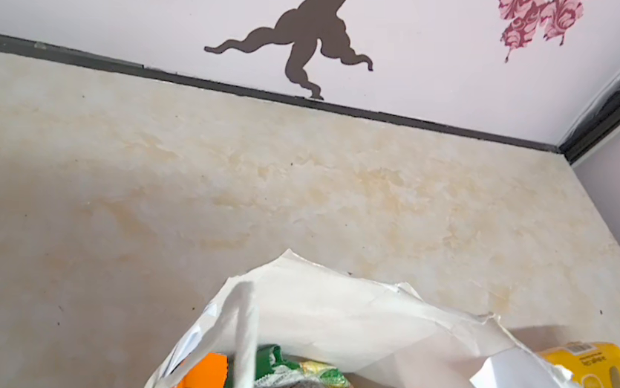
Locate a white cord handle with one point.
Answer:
(240, 374)

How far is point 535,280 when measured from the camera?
70.7 centimetres

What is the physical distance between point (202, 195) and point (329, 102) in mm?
307

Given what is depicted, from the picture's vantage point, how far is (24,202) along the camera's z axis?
0.44 metres

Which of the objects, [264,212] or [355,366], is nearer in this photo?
[355,366]

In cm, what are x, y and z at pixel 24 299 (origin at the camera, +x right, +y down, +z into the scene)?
(-23.6, 8.1, 39.7)

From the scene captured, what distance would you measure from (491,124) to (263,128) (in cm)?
47.6

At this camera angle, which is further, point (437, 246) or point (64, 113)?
point (437, 246)

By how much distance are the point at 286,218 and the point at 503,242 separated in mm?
337

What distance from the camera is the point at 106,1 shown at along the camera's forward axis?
1.819 ft

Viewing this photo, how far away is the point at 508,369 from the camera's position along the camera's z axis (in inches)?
10.38

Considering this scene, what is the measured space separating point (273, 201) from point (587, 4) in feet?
1.83

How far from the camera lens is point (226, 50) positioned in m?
0.65

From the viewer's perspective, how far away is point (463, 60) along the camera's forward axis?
78.2cm

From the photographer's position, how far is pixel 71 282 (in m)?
0.42

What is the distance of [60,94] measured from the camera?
20.61 inches

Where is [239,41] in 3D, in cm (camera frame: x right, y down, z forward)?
(-9.4, -18.8, 64.5)
